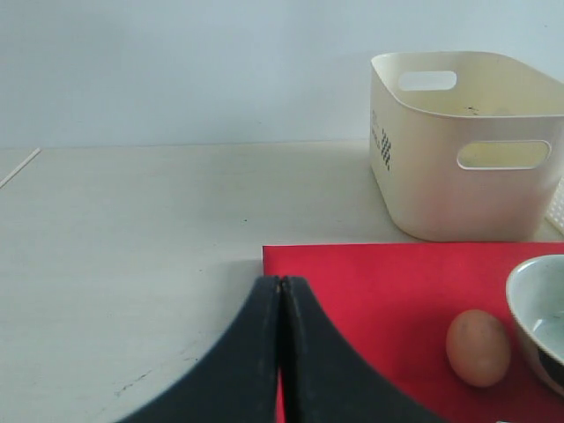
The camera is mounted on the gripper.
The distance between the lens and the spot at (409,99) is 24.6 inches.
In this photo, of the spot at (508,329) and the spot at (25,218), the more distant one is the spot at (25,218).
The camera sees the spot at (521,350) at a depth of 12.2 inches.
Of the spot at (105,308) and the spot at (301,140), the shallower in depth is the spot at (105,308).
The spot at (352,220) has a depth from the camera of 20.0 inches.
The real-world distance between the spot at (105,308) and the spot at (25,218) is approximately 8.7 inches.
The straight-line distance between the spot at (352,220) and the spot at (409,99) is 9.0 inches.
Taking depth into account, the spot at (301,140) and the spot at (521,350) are 18.8 inches apart.
